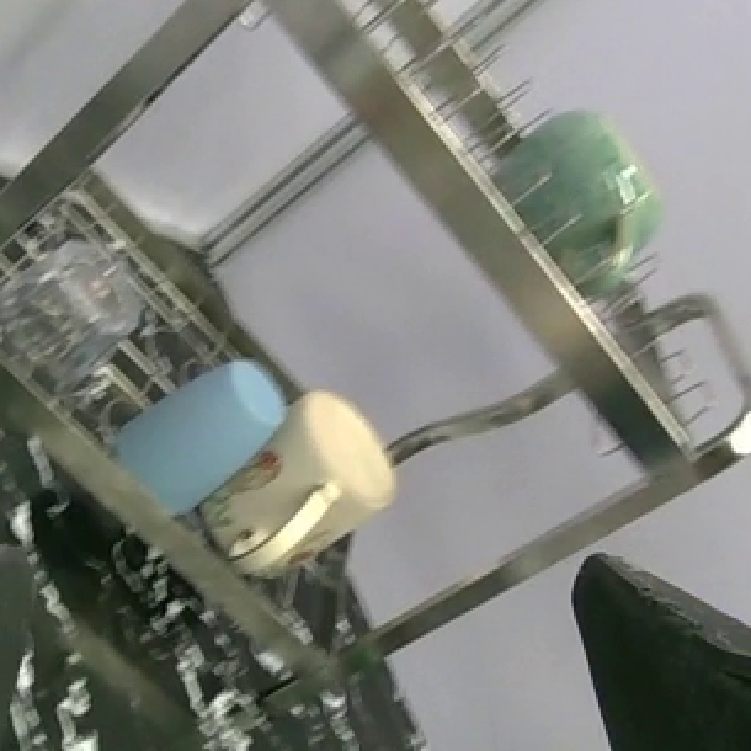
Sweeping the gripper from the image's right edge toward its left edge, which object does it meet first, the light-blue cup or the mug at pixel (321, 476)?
the mug

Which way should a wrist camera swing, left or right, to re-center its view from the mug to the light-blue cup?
left

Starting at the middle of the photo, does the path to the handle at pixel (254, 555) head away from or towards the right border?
away from

